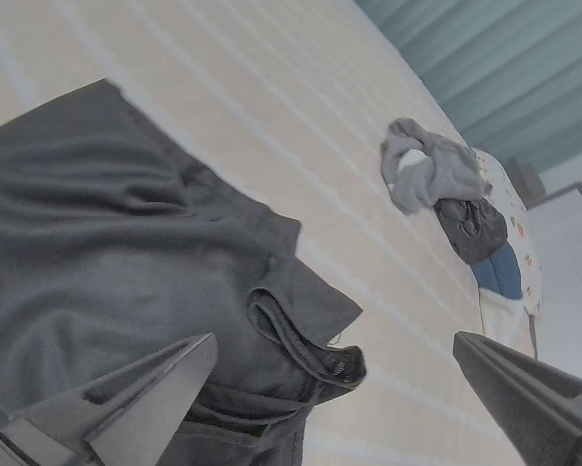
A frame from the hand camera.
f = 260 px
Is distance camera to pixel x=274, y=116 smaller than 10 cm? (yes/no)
no
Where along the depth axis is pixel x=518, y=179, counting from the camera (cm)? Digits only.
112.9
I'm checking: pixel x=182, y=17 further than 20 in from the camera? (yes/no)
no
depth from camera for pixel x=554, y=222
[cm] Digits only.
82.4
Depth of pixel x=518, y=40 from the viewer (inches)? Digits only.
30.3
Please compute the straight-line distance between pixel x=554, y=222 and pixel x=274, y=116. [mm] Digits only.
1353
